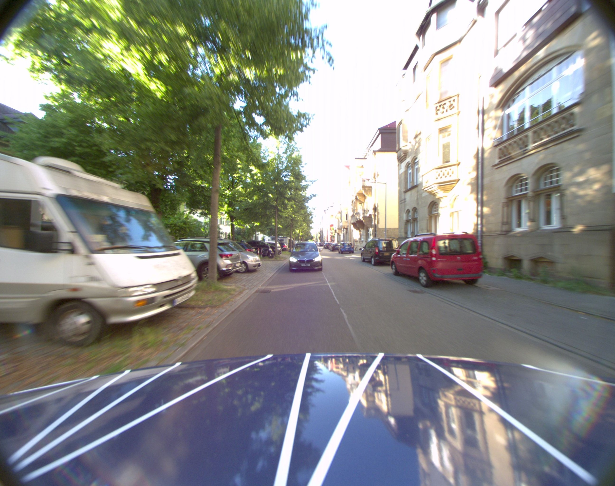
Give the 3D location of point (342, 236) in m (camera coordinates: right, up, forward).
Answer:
(7.65, 1.99, 48.64)

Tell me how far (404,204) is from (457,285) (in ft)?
33.2

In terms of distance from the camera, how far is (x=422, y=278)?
24.7 feet

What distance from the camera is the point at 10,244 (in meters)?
3.23

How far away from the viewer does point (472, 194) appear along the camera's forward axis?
9.90 metres

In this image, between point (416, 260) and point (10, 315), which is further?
point (416, 260)

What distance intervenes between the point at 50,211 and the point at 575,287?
1147 centimetres

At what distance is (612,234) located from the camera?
5.45 m

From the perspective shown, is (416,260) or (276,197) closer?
(416,260)

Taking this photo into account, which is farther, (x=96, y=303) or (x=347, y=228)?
(x=347, y=228)

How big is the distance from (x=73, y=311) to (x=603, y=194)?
1132 cm

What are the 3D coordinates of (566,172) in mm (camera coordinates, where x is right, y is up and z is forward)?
(7703, 2184, 6466)

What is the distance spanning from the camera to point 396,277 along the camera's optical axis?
9.98 metres

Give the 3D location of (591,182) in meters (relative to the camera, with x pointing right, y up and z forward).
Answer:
(7.71, 1.71, 5.88)

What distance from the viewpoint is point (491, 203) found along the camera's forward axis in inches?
360

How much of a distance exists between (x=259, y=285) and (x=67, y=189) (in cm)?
613

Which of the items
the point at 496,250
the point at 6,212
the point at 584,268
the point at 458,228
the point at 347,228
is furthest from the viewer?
the point at 347,228

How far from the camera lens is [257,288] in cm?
803

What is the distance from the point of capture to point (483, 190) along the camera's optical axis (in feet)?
31.2

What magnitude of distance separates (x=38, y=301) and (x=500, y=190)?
13.0m

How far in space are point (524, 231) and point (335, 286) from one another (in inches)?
286

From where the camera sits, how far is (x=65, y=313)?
2.81 metres

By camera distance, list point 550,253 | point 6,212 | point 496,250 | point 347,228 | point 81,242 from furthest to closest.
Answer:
point 347,228 > point 496,250 > point 550,253 > point 81,242 > point 6,212
